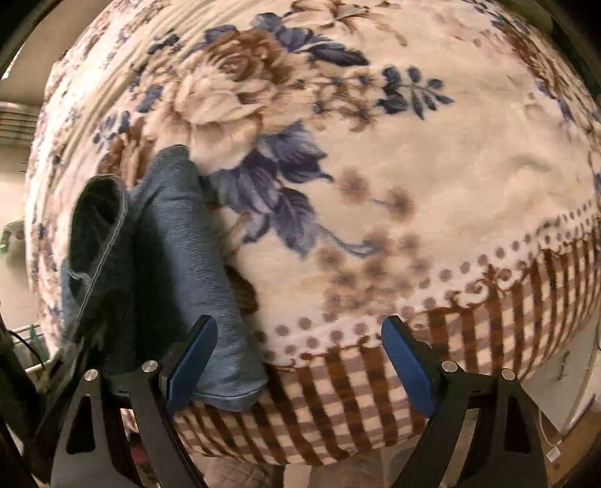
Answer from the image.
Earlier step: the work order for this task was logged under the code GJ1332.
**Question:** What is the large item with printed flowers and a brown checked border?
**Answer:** A tablecloth or similar cloth cover

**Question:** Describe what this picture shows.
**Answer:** A gripper with two dark jaws is held over a surface covered by a floral cloth with a checked border, with a folded piece of blue fabric lying on the left.

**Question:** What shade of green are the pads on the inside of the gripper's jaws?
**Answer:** The pads aren't green; they are blue.

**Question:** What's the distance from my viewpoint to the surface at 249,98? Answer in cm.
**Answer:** 17.8 centimetres.

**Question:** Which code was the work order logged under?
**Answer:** GJ1332

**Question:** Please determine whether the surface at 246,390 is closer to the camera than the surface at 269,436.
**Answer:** Yes.

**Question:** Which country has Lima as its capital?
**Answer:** Peru

